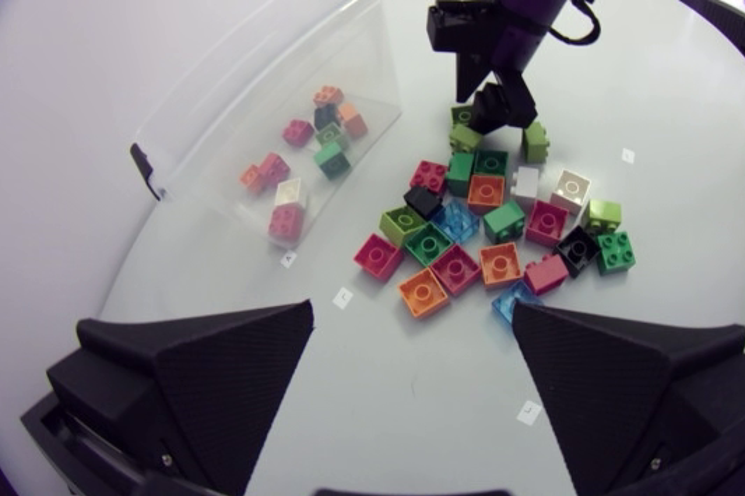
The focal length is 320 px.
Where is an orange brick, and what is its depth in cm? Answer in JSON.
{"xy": [422, 294], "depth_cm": 26.5}
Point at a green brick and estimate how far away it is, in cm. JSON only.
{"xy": [503, 221], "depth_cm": 25.8}
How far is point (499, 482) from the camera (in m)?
0.19
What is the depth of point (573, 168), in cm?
29.9
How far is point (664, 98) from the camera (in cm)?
31.0
